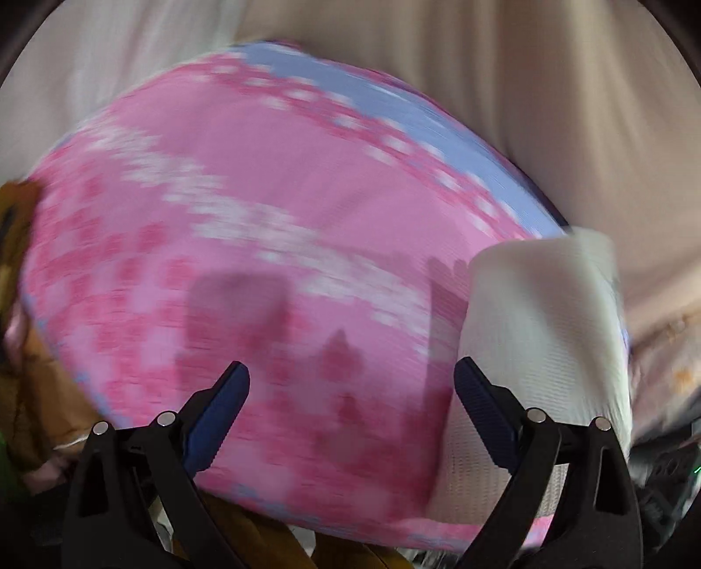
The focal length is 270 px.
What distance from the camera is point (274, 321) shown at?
239mm

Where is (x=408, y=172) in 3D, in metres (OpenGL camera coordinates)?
(0.093, 0.176, -0.386)

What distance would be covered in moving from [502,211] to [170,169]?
549mm

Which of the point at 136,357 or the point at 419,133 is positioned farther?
the point at 419,133

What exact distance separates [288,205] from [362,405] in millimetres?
224

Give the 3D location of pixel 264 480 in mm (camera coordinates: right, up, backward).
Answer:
(-75, -172, -182)

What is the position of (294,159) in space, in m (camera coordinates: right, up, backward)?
(-0.071, 0.163, -0.317)

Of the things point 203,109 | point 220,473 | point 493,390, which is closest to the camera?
point 493,390

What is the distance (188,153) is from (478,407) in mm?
377

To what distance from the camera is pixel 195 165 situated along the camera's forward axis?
0.265 metres

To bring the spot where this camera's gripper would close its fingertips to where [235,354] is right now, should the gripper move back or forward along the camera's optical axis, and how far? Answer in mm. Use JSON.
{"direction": "forward", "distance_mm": 84}

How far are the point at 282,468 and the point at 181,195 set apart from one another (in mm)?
297

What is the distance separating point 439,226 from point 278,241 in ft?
0.745

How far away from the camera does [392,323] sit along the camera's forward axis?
0.283m

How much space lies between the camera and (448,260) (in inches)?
13.61

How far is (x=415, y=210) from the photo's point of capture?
0.358 m

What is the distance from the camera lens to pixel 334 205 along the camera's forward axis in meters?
0.309

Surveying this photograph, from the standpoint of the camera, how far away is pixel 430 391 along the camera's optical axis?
26.9cm

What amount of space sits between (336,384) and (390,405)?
0.061 meters

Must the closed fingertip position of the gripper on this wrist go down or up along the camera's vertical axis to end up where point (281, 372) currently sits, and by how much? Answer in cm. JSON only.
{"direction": "down", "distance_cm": 4.3}

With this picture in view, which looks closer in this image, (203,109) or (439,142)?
(203,109)

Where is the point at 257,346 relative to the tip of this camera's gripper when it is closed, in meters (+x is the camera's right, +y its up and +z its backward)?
(-0.081, -0.020, -0.095)

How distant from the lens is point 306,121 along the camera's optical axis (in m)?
0.354

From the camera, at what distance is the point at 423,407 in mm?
259

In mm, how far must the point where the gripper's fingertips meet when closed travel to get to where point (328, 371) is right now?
121

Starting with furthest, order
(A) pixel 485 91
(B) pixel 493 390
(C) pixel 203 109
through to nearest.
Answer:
(A) pixel 485 91
(C) pixel 203 109
(B) pixel 493 390

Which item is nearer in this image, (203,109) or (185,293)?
(185,293)
